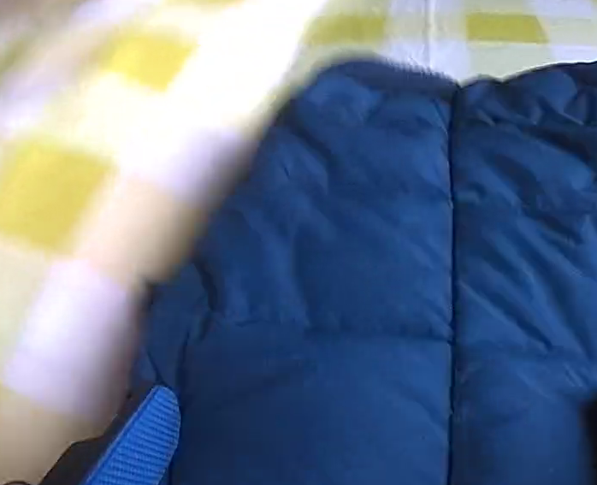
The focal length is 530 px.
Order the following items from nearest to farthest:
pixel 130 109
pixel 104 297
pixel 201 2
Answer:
1. pixel 104 297
2. pixel 130 109
3. pixel 201 2

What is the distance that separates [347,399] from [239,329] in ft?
0.11

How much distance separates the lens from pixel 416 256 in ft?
0.44

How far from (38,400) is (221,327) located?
0.07 meters

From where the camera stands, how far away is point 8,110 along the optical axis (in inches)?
9.15

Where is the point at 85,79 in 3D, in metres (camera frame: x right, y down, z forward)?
(-0.114, -0.082, 0.251)

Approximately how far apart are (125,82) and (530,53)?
244mm

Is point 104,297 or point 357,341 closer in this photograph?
point 357,341

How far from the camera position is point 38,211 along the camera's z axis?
19.4 cm

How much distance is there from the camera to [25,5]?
0.41 metres

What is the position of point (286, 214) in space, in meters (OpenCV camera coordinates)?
(-0.003, -0.008, 0.152)

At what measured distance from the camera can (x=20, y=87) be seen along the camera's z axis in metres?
0.25

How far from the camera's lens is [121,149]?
0.734ft

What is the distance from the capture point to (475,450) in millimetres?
99

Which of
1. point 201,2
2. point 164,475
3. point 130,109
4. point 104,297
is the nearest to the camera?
point 164,475

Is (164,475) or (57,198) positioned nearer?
(164,475)

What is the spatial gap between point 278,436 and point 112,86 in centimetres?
20.5

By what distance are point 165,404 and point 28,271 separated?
0.10 meters

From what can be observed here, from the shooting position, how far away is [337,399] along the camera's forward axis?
111 mm

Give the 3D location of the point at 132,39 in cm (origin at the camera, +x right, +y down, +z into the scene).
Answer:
(-9.8, -11.3, 27.6)

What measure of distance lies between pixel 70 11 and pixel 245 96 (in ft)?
0.57

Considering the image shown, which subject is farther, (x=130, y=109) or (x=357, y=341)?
(x=130, y=109)

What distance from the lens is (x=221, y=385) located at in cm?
12.1
